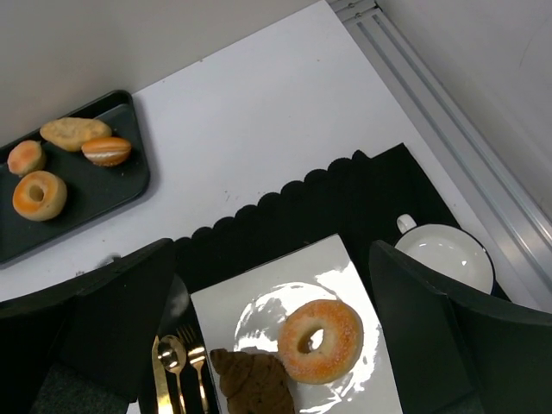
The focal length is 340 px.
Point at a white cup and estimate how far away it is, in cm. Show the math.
Position in the image: (444, 254)
Edge pixels: (398, 228), (493, 270)
Size in the image = sqrt((493 - 398)^2 + (270 - 228)^2) = 104 px
Physical size: about 10.9 cm
Depth = focal length * physical size / size in the image = 340 * 10.9 / 104 = 35.6 cm
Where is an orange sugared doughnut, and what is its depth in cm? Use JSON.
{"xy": [321, 341], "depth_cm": 37.8}
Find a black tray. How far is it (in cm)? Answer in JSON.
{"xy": [129, 185], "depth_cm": 56.0}
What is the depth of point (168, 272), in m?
0.14
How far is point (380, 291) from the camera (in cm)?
13.2
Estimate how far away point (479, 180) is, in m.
0.45
